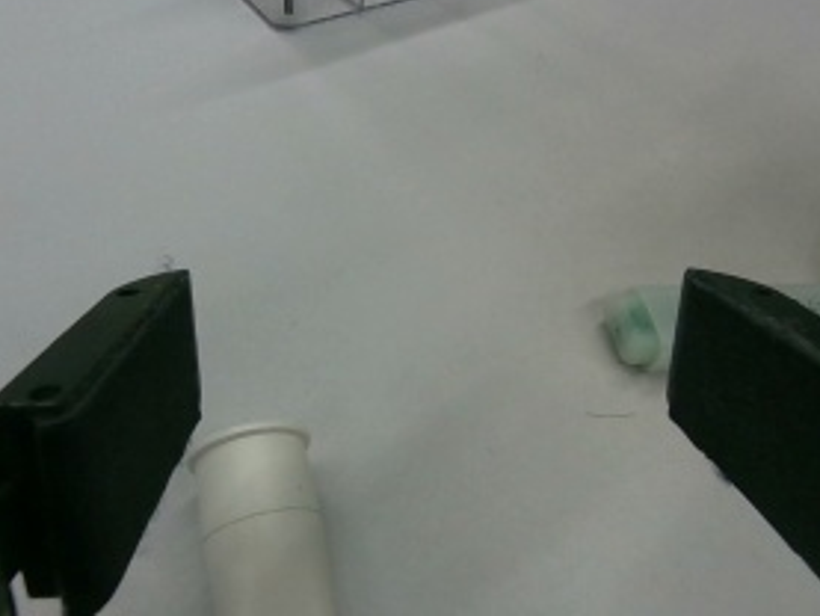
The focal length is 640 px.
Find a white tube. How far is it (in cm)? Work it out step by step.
Pixel: (264, 546)
Edges: (201, 534), (321, 514)
Span in pixels = √((321 − 201)² + (534 − 514)²) = 122 px
Real span ≈ 2.3 cm
Depth = focal length × real span ÷ span in pixels = 640 × 2.3 ÷ 122 = 12.1 cm
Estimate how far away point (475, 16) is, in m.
0.307
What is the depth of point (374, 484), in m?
0.152
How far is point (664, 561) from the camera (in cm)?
14.9
